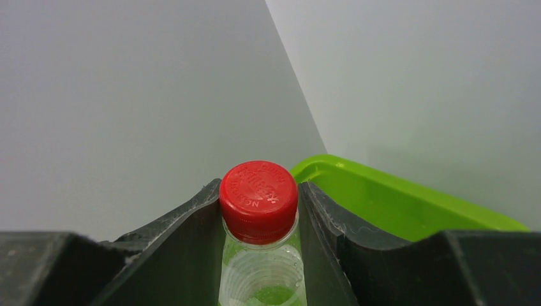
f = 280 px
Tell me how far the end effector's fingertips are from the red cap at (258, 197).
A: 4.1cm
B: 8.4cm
A
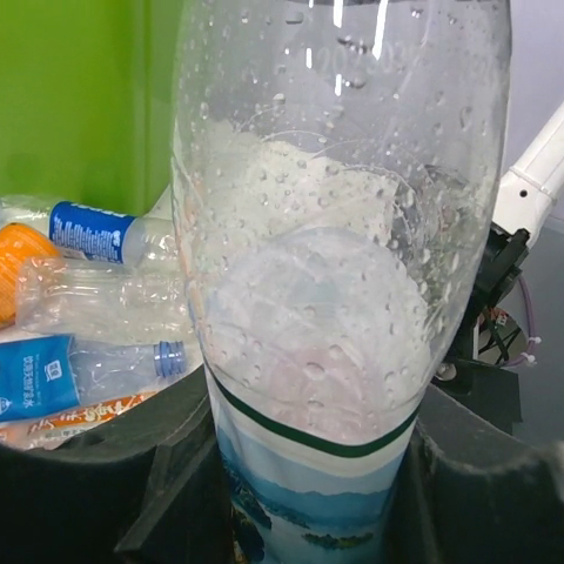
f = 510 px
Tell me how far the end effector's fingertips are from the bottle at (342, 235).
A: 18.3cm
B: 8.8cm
B
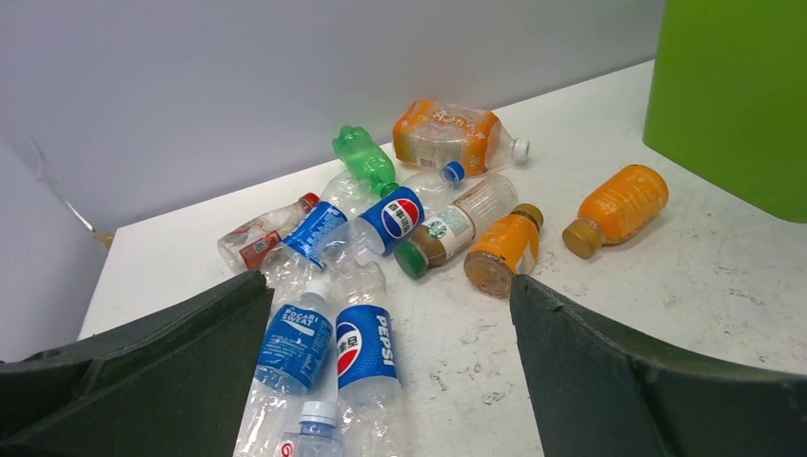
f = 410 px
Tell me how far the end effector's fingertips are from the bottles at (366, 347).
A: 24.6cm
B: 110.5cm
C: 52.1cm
A
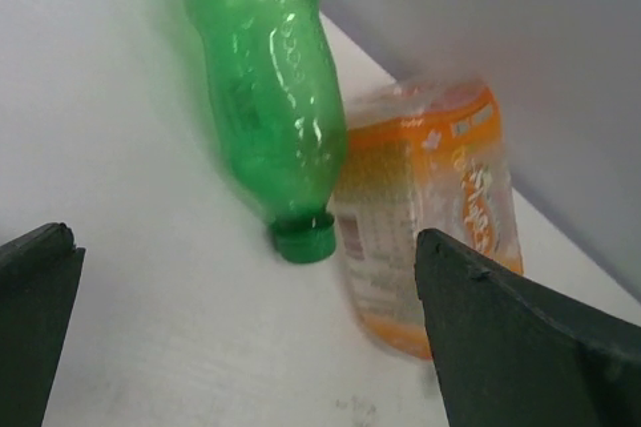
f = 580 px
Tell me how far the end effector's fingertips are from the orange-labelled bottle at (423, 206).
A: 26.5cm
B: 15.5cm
B
